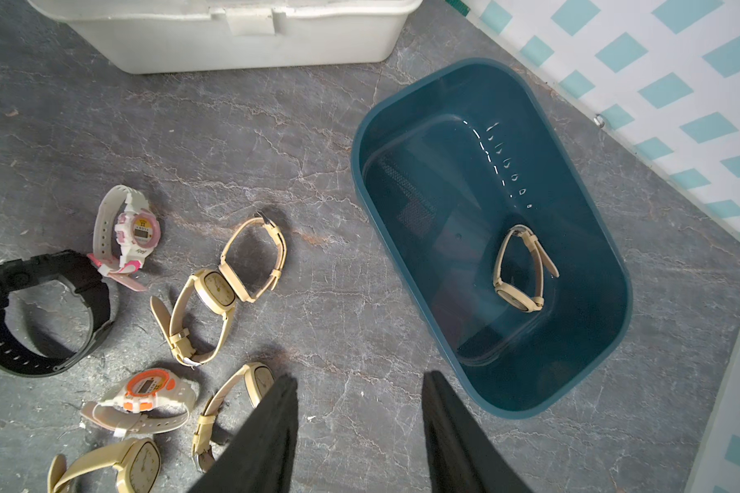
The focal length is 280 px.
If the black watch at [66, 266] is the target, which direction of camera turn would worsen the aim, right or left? right
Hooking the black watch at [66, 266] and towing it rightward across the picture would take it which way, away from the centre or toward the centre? toward the centre
